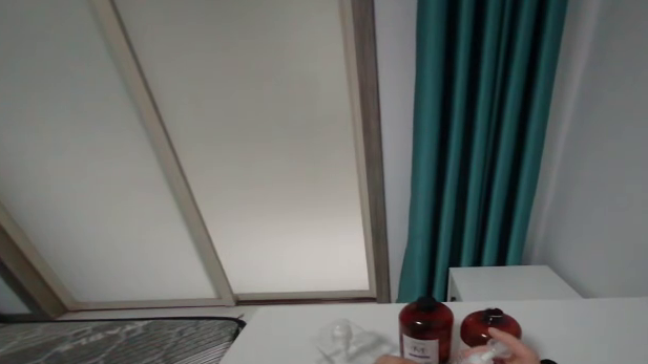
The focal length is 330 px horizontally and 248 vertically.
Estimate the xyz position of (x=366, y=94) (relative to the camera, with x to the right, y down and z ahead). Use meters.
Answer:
(0.152, -0.381, 1.225)

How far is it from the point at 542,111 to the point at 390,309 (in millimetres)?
936

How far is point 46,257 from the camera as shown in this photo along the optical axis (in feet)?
6.86

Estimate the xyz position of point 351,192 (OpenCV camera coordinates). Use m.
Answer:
(0.120, 0.062, 1.491)

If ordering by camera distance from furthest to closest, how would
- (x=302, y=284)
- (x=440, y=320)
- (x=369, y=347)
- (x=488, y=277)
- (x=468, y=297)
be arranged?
(x=302, y=284) → (x=488, y=277) → (x=468, y=297) → (x=369, y=347) → (x=440, y=320)

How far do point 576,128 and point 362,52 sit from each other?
0.81 metres

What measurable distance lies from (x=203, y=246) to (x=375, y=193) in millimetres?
1003

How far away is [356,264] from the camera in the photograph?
1.66 metres

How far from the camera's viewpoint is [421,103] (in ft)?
3.56

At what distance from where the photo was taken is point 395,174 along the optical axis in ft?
4.11

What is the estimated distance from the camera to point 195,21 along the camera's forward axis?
4.691 ft

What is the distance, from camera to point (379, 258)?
1.47m

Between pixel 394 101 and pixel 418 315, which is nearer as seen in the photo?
pixel 418 315

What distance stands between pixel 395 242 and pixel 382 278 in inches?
11.96

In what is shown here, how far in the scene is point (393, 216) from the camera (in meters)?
1.34

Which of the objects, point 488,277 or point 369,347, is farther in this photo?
point 488,277

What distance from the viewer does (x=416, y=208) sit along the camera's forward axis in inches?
48.57

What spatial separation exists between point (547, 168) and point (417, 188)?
22.18 inches

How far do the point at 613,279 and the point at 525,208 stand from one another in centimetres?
45.0

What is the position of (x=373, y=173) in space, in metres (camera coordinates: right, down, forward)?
(0.197, -0.045, 1.348)

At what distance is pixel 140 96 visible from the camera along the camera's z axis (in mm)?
1514

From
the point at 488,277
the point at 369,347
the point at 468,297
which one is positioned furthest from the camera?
the point at 488,277

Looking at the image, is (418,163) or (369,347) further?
(418,163)
